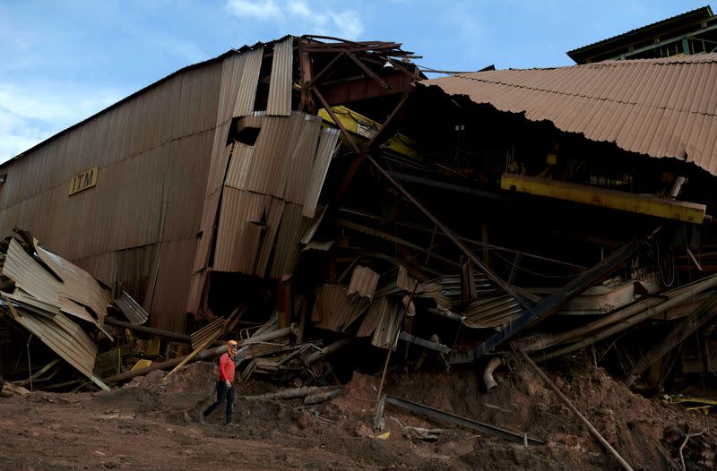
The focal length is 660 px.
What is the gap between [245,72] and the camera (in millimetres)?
18719

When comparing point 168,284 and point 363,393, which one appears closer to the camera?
point 363,393

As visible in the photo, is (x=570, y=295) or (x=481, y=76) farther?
(x=481, y=76)

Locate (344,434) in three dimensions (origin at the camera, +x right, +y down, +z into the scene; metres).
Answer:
(-0.24, 3.40, 11.24)

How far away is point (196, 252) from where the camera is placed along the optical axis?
1798 centimetres

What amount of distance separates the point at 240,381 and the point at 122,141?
1244 cm

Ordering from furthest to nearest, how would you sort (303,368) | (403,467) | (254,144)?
1. (254,144)
2. (303,368)
3. (403,467)

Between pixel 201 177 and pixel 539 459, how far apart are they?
41.8ft

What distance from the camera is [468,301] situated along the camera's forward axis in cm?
1303

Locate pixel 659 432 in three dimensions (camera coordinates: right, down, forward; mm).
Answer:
(5068, 3331, 11125)

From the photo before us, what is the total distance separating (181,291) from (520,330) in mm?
10010

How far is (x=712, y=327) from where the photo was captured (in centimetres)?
1260

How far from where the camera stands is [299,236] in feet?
53.5

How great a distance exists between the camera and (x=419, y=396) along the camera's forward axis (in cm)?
1298

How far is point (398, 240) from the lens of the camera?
1501 cm

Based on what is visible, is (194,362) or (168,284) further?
(168,284)

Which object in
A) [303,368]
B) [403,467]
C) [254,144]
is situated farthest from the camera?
[254,144]

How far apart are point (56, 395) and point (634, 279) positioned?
1179 cm

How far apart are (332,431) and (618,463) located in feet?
15.3

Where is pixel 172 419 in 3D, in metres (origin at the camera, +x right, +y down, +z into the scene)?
(-3.37, 3.34, 11.97)

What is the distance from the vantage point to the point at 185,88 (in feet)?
68.7

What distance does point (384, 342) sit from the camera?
1371cm

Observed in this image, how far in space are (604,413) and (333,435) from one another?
4.69m
